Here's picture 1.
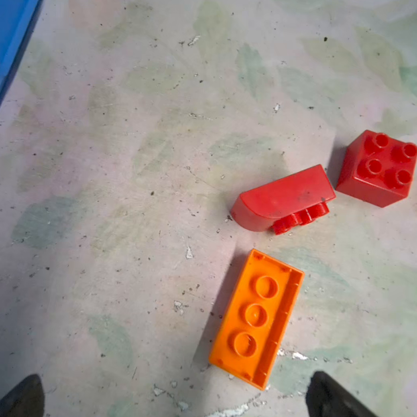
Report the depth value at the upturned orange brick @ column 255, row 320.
About 151 millimetres

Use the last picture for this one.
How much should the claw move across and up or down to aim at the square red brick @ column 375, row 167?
Right by 115 millimetres, then up by 45 millimetres

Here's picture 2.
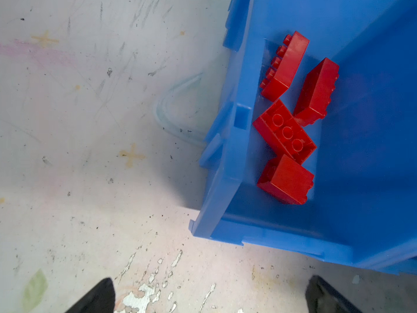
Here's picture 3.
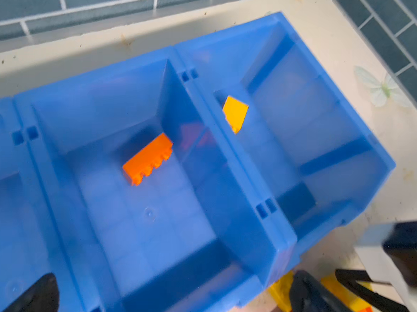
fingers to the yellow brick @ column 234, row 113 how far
About 262 millimetres

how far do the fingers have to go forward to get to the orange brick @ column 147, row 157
About 177 millimetres

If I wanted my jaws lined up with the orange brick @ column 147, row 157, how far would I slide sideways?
Left by 32 millimetres

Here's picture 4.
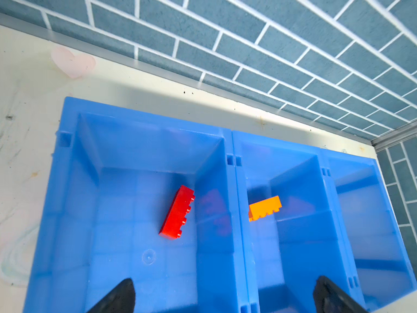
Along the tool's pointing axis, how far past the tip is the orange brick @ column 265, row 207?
About 180 millimetres

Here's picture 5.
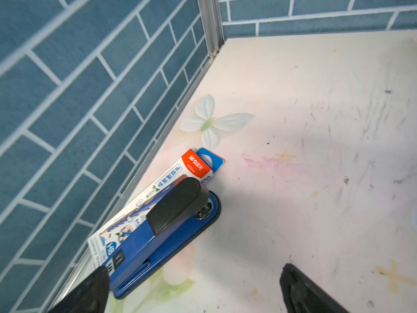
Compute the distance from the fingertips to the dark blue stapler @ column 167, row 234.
About 91 millimetres

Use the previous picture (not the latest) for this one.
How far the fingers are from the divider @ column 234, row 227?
About 82 millimetres

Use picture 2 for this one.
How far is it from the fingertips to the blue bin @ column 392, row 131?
About 182 millimetres

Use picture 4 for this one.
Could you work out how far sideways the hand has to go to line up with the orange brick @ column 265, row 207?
Right by 65 millimetres

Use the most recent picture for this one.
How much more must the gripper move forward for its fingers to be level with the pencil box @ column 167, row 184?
About 145 millimetres

